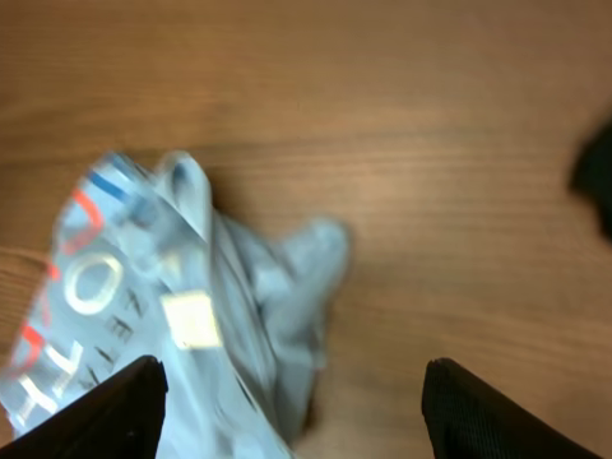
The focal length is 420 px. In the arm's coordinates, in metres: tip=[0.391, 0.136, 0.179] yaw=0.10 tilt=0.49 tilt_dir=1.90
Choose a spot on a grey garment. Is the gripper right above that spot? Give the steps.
Grey garment: pixel (151, 253)
Spot straight below the gripper: (327, 292)
Gap right in the picture ≈ -0.099 m
Gap up in the picture ≈ 0.026 m
Picture right, in the arm's axes = (cos(yaw), sin(yaw)) = (cos(0.10), sin(0.10)) = (0.995, 0.100)
Picture up, in the arm's axes = (-sin(yaw), cos(yaw)) = (-0.100, 0.995)
Move = gap right × picture right + gap up × picture up = -0.099 × (0.995, 0.100) + 0.026 × (-0.100, 0.995) = (-0.101, 0.016) m
Goal = tip + move = (0.391, 0.136) + (-0.101, 0.016) = (0.290, 0.152) m
Length of the move = √((-0.101)² + 0.016²) = 0.102 m
Lined up (within 0.02 m)? 0.102 ≥ 0.02, so no
